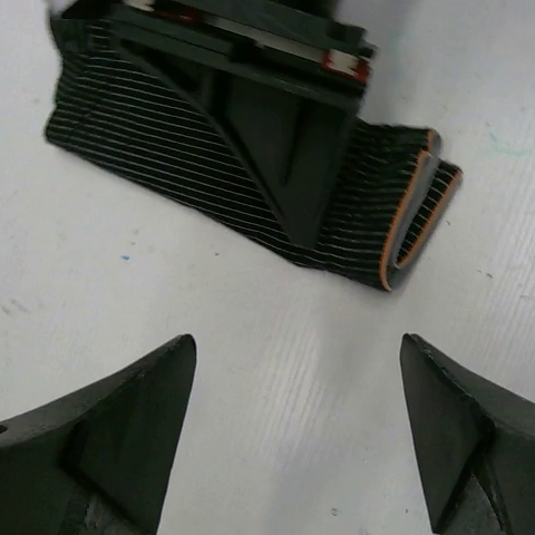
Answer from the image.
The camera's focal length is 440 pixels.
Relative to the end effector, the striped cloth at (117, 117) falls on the left.
